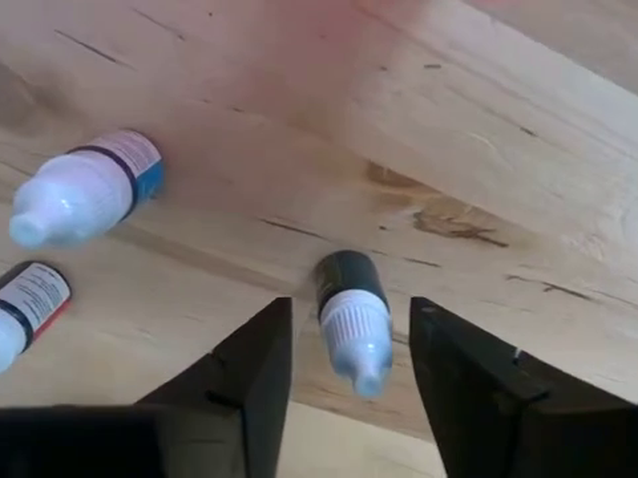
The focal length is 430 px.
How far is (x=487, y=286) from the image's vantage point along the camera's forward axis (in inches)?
5.27

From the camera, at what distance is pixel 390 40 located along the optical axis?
0.106 m

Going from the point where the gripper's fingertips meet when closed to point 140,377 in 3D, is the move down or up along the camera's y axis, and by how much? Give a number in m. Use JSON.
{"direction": "down", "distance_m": 0.028}

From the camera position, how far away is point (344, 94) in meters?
0.111

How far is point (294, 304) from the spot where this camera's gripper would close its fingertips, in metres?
0.030

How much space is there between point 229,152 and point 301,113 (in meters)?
0.022

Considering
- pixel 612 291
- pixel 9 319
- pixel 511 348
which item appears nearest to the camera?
pixel 511 348

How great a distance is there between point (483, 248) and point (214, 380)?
0.304 feet

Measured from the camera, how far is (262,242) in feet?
0.413

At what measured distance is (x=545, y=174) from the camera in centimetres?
12.1

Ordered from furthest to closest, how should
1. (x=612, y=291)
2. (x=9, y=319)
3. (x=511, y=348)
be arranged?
1. (x=612, y=291)
2. (x=9, y=319)
3. (x=511, y=348)

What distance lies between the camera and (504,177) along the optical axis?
0.396 feet

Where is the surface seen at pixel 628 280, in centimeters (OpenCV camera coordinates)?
(9.6, 1.3, 13.4)

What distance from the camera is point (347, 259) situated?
0.124 metres

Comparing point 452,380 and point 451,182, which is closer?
point 452,380

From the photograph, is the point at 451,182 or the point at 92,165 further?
the point at 451,182

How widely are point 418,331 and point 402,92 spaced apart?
60 millimetres

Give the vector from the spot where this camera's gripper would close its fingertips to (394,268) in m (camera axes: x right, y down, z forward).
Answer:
(0.014, -0.010, 0.021)

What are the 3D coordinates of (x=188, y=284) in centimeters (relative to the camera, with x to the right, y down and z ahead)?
(-4.0, 1.4, 13.1)

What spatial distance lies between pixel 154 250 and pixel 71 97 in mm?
46

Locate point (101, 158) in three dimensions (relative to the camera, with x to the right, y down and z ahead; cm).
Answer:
(-4.6, -1.7, 9.1)

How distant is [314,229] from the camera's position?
0.125 m

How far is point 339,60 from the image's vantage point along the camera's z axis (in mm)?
108

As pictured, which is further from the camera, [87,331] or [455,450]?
[87,331]

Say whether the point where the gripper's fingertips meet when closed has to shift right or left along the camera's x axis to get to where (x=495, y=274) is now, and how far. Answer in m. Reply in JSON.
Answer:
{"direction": "right", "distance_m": 0.045}

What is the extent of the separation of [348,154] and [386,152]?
0.010 meters
